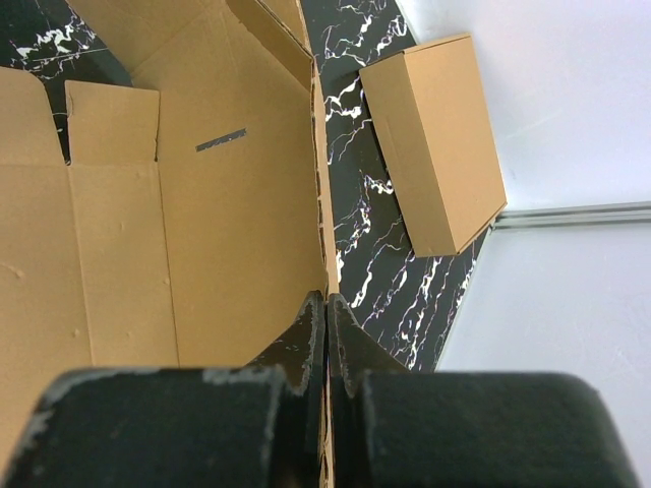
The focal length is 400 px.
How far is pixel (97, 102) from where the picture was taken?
about 25.8 cm
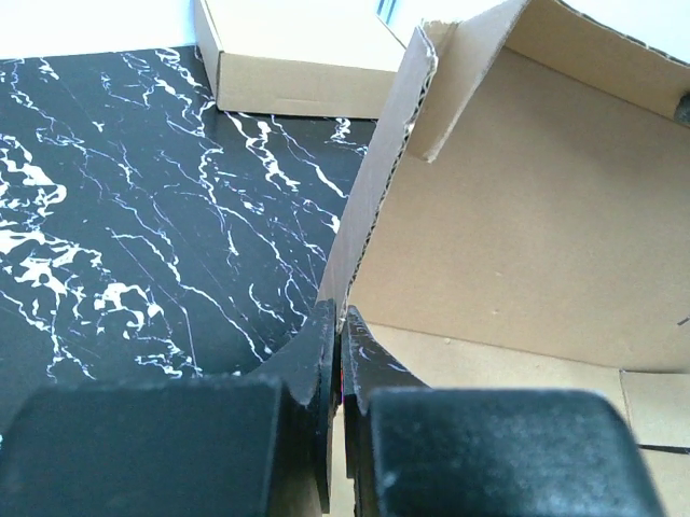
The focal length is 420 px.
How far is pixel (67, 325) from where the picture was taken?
about 26.2 cm
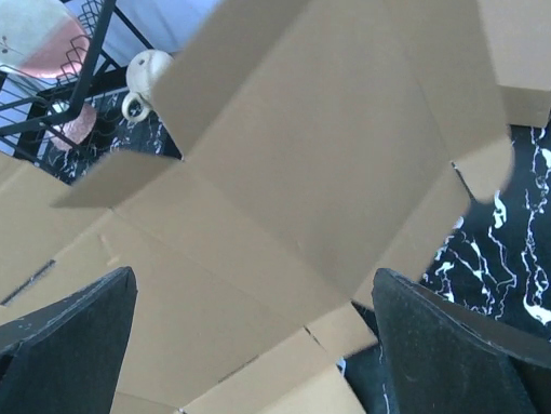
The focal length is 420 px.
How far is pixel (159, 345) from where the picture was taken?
about 38.0 cm
